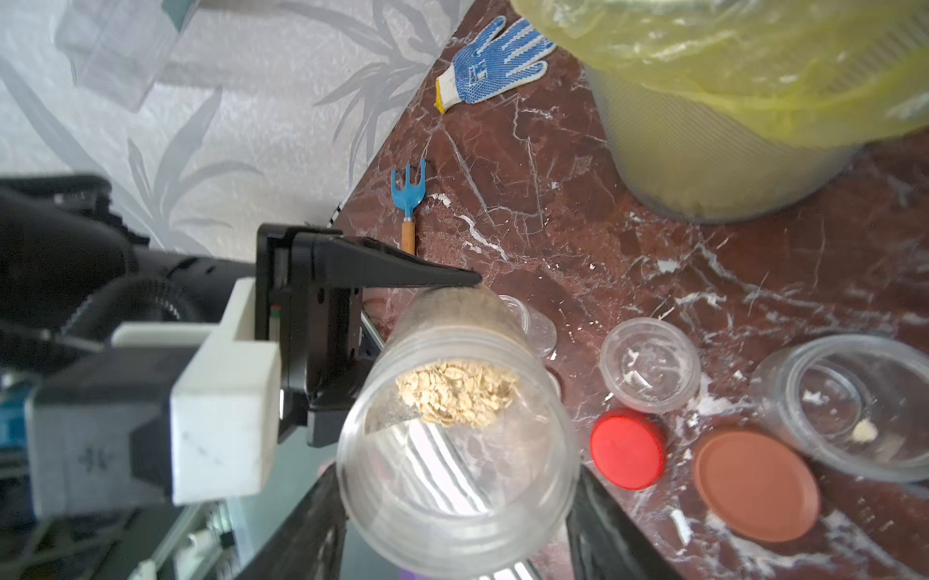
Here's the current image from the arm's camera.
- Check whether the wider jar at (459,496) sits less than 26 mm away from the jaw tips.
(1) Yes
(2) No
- 1
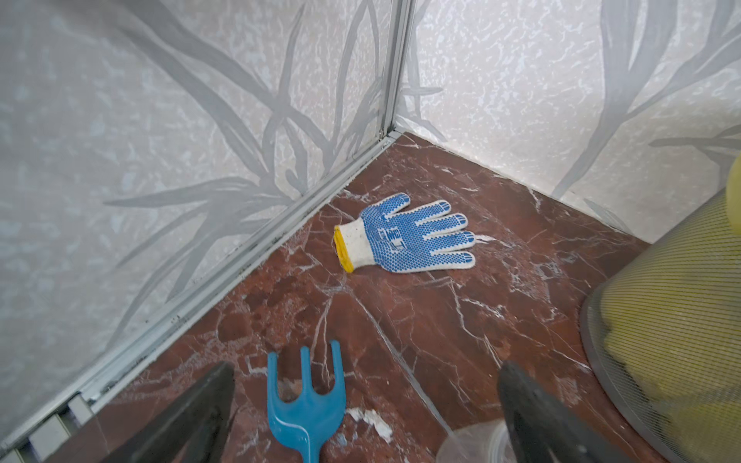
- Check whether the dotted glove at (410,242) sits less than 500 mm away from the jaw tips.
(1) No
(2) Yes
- 2
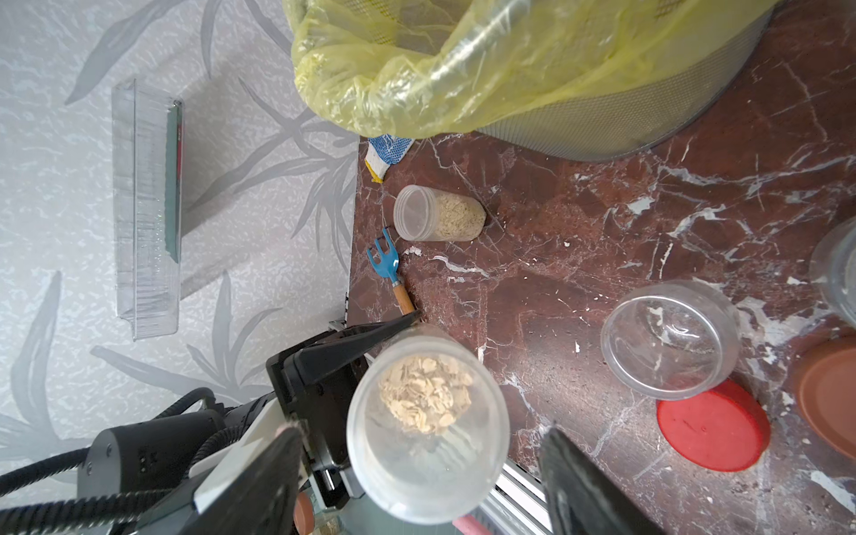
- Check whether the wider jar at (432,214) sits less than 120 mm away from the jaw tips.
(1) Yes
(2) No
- 2
